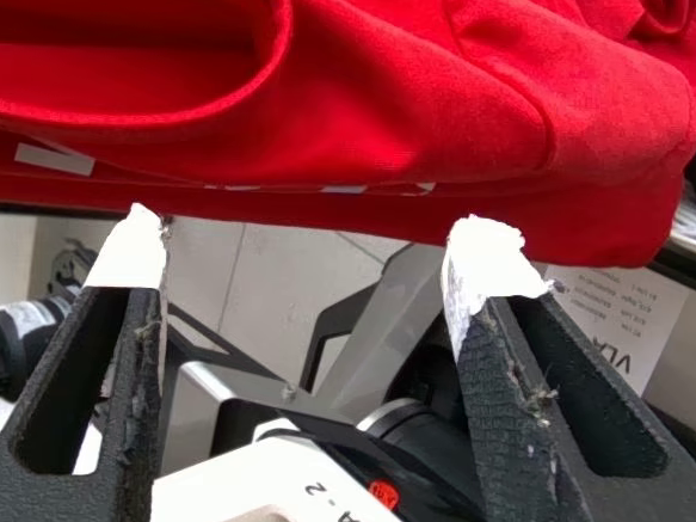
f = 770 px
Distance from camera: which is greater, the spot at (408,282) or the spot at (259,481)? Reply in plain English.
Of the spot at (408,282) and the spot at (259,481), the camera is farther from the spot at (408,282).
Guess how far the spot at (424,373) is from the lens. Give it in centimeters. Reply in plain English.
The spot at (424,373) sits 74.9 cm from the camera.
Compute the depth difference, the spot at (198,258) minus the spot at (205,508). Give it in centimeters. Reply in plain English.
Relative to the camera, the spot at (198,258) is deeper than the spot at (205,508) by 97.3 cm.
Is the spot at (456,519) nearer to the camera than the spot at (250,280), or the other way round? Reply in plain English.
Of the spot at (250,280) and the spot at (456,519), the lower depth value goes to the spot at (456,519).
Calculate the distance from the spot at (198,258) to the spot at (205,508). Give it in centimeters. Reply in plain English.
The estimated distance from the spot at (205,508) to the spot at (198,258) is 100.4 cm.
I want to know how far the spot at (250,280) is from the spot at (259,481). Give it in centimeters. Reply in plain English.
The Euclidean distance from the spot at (250,280) to the spot at (259,481) measures 85.2 cm.
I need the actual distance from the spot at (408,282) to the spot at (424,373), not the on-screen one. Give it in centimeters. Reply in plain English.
From the spot at (408,282) to the spot at (424,373) it is 8.7 cm.
